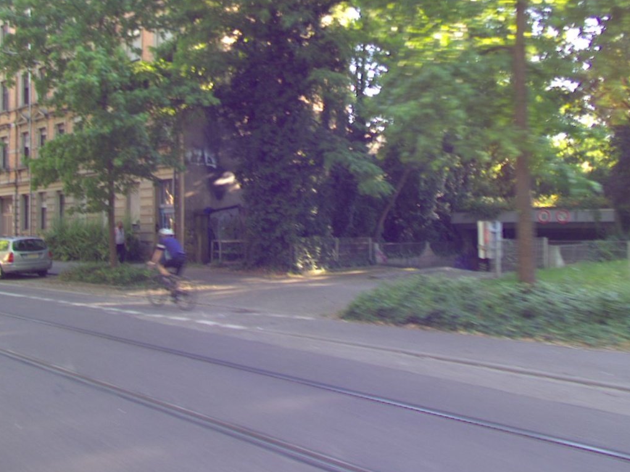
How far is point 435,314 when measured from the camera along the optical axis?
10203 millimetres

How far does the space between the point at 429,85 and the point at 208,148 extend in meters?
17.8

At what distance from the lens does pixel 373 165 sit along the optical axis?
1854 cm

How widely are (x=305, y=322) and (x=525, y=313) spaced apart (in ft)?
12.0

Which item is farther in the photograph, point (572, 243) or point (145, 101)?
point (572, 243)

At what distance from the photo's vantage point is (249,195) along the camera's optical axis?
2470 cm

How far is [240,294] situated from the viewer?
1592cm

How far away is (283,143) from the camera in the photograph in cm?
2026

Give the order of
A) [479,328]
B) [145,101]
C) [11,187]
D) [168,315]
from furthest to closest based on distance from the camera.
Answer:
[11,187] → [145,101] → [168,315] → [479,328]

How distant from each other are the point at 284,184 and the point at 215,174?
23.3 feet

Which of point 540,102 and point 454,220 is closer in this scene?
point 540,102

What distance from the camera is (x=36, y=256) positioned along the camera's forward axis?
69.7 ft

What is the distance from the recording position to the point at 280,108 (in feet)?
66.7

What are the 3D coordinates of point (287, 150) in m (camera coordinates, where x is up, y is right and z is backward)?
(2.74, -0.94, -20.25)

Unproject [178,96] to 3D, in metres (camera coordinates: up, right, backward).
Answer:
(3.88, -3.91, -17.34)

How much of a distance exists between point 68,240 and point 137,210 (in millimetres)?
3720

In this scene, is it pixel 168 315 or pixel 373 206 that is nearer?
pixel 168 315

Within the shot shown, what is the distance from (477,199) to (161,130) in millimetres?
19521

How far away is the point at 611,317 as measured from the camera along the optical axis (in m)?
9.29

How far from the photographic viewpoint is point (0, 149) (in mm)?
36220

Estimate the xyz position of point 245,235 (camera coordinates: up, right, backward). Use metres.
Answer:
(0.01, -2.76, -24.28)

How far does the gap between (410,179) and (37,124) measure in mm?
20702

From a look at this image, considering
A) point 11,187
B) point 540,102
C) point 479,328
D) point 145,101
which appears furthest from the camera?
point 11,187
